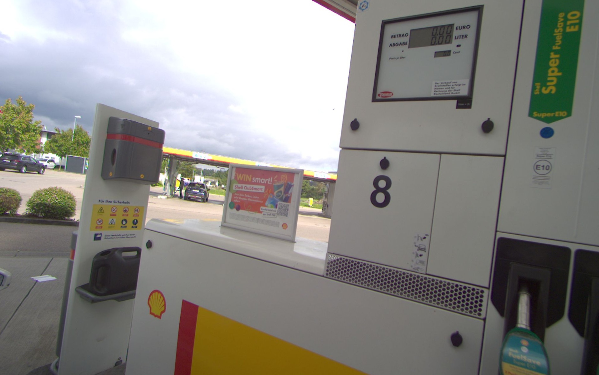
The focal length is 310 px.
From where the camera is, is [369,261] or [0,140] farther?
[0,140]

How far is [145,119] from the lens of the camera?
217cm

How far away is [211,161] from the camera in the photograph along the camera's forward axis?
26855 mm

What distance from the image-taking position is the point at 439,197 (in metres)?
26.7

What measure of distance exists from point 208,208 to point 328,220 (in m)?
9.36

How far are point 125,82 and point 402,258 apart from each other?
32.4ft

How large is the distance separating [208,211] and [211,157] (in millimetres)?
6414

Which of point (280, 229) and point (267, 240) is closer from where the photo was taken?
point (267, 240)

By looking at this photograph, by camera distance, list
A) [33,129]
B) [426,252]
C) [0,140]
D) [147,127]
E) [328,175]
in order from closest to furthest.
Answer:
[147,127], [426,252], [328,175], [0,140], [33,129]

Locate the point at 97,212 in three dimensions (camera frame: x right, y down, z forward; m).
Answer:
(-8.13, 0.64, 12.32)

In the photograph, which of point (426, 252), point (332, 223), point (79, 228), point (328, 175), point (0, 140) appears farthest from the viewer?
point (0, 140)

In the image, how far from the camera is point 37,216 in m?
8.01

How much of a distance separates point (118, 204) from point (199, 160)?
12.5 m

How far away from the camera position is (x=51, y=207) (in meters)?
7.91

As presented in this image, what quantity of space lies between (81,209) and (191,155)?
11.5 m

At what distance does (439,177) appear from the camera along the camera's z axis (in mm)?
24515

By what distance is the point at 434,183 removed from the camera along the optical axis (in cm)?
2415

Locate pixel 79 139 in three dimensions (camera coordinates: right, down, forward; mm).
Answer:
(-34669, -8453, 48242)

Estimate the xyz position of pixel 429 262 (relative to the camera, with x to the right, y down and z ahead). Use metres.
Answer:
(4.34, 2.17, 10.39)

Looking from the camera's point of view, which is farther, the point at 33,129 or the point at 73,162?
the point at 73,162

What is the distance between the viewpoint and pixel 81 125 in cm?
4861

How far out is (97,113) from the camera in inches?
76.7

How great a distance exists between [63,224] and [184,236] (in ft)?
9.47
